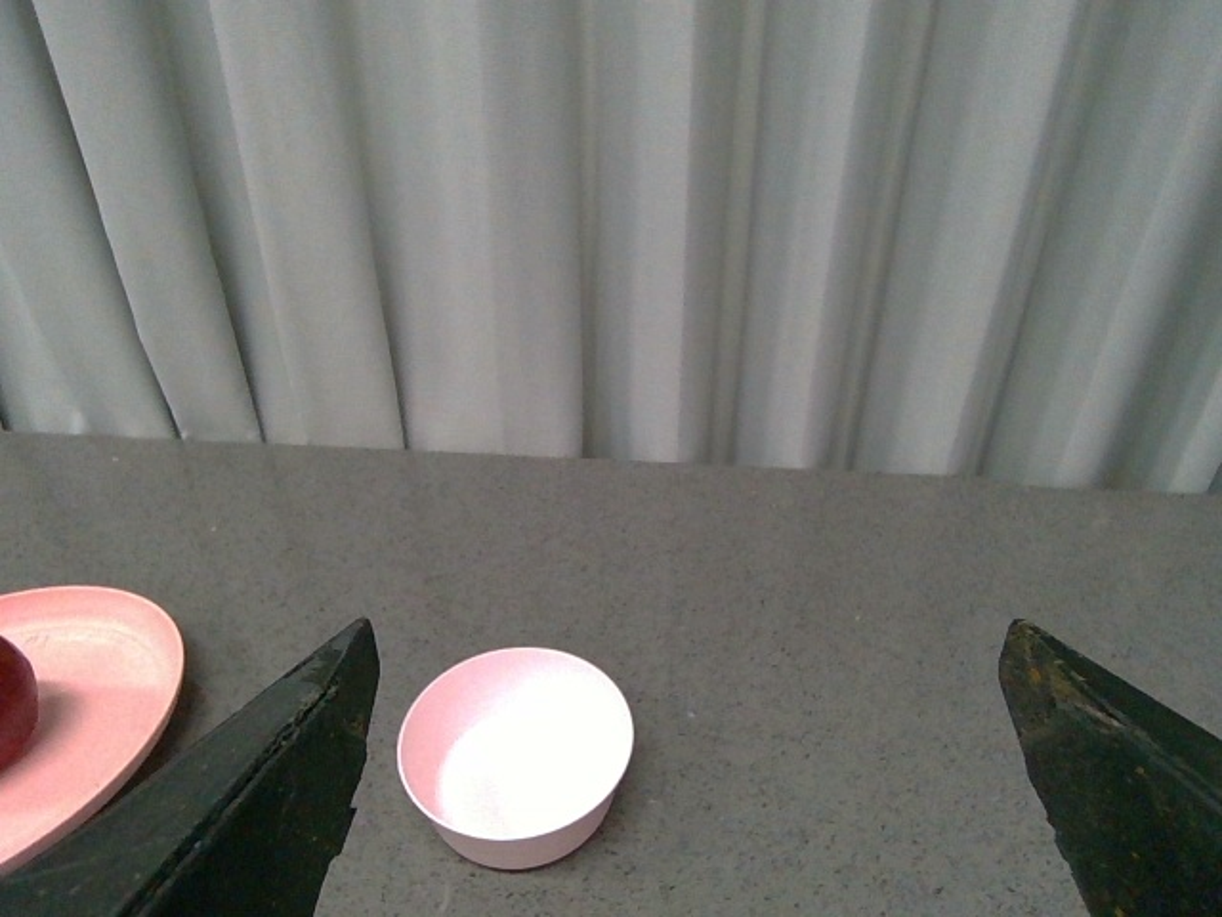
breadth of the bowl at pixel column 518, row 755	118 mm
distance camera to the bowl at pixel column 518, row 755	441 mm
